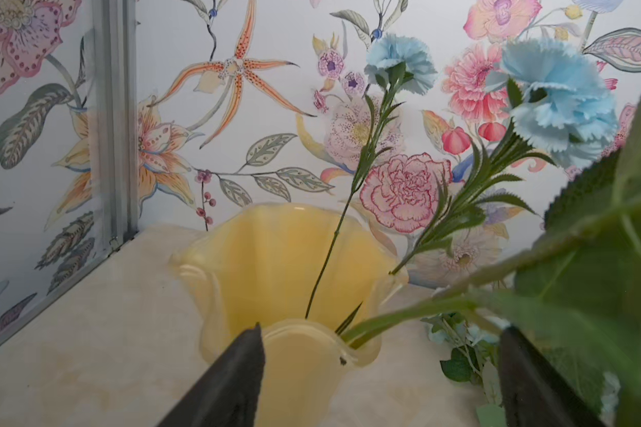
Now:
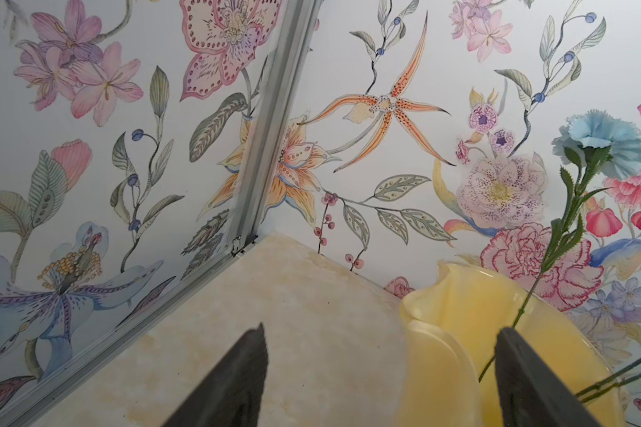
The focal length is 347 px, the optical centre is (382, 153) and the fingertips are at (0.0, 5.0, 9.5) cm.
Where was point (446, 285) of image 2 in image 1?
[240, 226]
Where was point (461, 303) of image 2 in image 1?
[274, 239]
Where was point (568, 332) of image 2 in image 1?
[369, 242]
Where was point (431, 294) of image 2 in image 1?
[213, 237]
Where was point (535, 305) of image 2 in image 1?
[347, 225]
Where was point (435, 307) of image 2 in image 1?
[222, 248]
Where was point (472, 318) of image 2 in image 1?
[290, 251]
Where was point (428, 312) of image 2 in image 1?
[212, 255]
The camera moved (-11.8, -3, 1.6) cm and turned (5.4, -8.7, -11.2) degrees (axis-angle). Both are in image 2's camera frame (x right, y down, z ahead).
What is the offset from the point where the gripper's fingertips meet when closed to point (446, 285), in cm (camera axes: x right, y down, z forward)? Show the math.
Match in image 1: (240, 226)
Lens distortion: small
Corrected for the turn = (240, 226) rotated by (-5.4, 8.7, 11.2) degrees = (282, 233)
Parallax in x = 282 - 446 = -164 px
Pixels from centre = 282 - 382 = -100 px
Depth = (focal length · move right - pixels from centre · move ahead) / parallax = (347 · (-11.8) - (-100) · 1.6) / (-164) = (-4094.6 - (-160)) / (-164) = -3934.6 / (-164) = 24.0 cm
Right of the camera ≈ 4.5 cm
Down from the camera ≈ 8.6 cm
From the fingertips = (right, down, depth) - fingertips = (4.5, 8.6, 24.0) - (0.0, 5.0, 9.5) = (4.5, 3.6, 14.5) cm
Between the fingers? no
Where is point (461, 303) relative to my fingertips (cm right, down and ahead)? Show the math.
Match in image 1: (274, 239)
Lens distortion: small
Corrected for the turn = (274, 239) rotated by (-5.4, 8.7, 11.2) degrees = (310, 253)
Parallax in x = 310 - 461 = -151 px
Pixels from centre = 310 - 382 = -72 px
Depth = (focal length · move right - pixels from centre · move ahead) / parallax = (347 · (-11.8) - (-72) · 1.6) / (-151) = (-4094.6 - (-115.2)) / (-151) = -3979.4 / (-151) = 26.4 cm
Right of the camera ≈ 6.0 cm
Down from the camera ≈ 10.7 cm
From the fingertips = (right, down, depth) - fingertips = (6.0, 10.7, 26.4) - (0.0, 5.0, 9.5) = (6.0, 5.7, 16.9) cm
Between the fingers? no
